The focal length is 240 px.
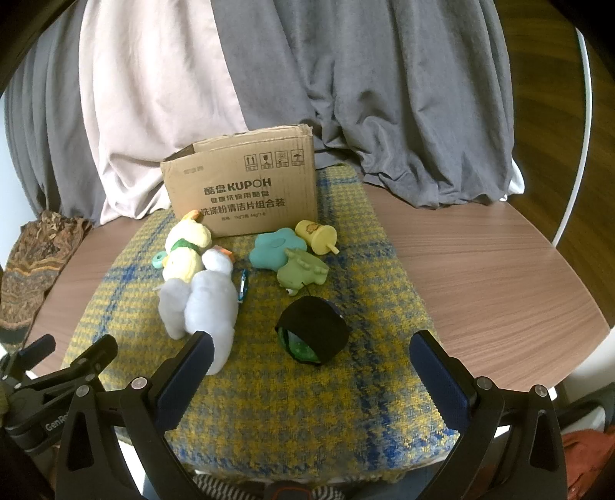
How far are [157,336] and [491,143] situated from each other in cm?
69.7

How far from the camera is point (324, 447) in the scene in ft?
0.487

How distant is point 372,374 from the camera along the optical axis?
0.639ft

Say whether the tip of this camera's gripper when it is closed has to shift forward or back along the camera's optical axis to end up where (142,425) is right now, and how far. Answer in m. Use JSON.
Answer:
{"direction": "back", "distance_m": 0.087}

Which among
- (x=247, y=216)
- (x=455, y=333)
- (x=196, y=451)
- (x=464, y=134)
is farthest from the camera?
(x=464, y=134)

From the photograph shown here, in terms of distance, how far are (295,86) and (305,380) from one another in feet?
1.742

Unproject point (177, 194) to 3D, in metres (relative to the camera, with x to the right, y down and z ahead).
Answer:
(-0.205, -0.109, 0.317)

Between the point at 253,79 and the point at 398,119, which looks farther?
the point at 398,119

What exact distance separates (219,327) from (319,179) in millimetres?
441

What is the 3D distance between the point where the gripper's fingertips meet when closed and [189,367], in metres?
0.070

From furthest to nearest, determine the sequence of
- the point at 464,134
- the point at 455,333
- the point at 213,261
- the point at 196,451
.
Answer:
the point at 464,134 → the point at 213,261 → the point at 455,333 → the point at 196,451

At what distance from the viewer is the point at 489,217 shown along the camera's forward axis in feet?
1.302

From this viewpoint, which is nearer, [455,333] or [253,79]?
[455,333]

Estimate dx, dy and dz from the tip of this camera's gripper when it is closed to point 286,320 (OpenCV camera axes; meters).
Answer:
(-0.019, 0.009, 0.059)

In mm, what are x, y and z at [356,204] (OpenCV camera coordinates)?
(88, -112, 434)

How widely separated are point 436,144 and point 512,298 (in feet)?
0.997

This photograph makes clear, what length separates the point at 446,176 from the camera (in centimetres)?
37.9

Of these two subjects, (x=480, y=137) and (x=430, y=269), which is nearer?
(x=430, y=269)

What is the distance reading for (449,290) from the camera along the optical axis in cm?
26.6

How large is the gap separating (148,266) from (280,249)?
24.7cm

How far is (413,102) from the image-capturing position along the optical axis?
0.339 m

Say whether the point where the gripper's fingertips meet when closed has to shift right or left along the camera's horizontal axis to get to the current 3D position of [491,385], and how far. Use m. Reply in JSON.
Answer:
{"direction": "right", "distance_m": 0.062}

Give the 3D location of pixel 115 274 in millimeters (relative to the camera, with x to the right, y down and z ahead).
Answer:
(-367, 18, 339)

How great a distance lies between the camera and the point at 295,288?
269 mm

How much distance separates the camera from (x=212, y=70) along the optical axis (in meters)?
0.408

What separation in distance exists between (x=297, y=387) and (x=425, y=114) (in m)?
0.483

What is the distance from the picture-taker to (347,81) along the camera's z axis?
0.363 m
